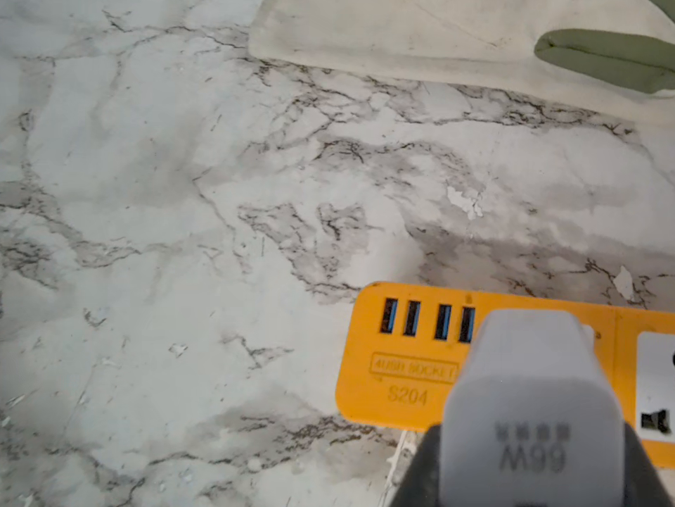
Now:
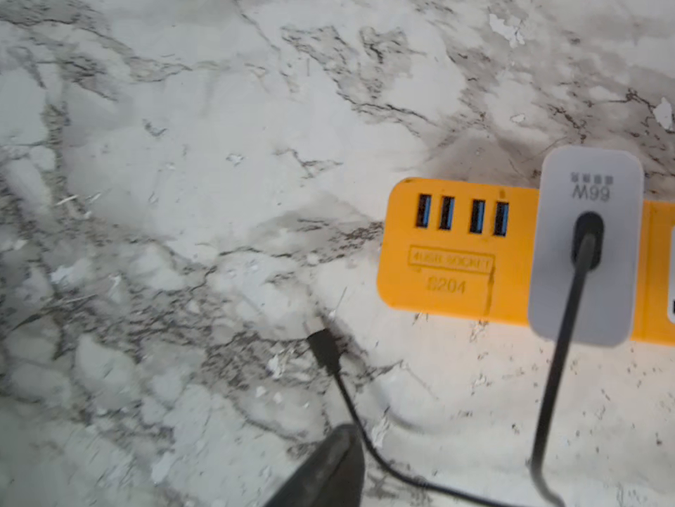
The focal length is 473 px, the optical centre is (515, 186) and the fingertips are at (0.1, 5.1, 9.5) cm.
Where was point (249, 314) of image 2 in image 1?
out of view
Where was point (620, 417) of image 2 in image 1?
out of view
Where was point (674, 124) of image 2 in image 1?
[635, 295]
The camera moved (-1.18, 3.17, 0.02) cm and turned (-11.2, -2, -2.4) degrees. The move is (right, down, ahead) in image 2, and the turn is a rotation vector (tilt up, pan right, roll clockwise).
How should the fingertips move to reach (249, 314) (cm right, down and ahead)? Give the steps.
Same point in image 1: out of view, so can't triangulate
Depth by eye: about 21.7 cm
Right of the camera: about -12.2 cm
Down from the camera: about 5.5 cm
From the fingertips = (right, down, depth) - fingertips = (-12.2, 5.5, 21.7) - (0.1, 5.1, 9.5) = (-12.3, 0.4, 12.2) cm
Between the fingers? no
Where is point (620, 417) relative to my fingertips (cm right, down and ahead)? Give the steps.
Same point in image 1: out of view, so can't triangulate
Depth by eye: about 19.5 cm
Right of the camera: about 4.3 cm
Down from the camera: about 8.9 cm
From the fingertips = (right, down, depth) - fingertips = (4.3, 8.9, 19.5) - (0.1, 5.1, 9.5) = (4.2, 3.8, 10.0) cm
Between the fingers? no
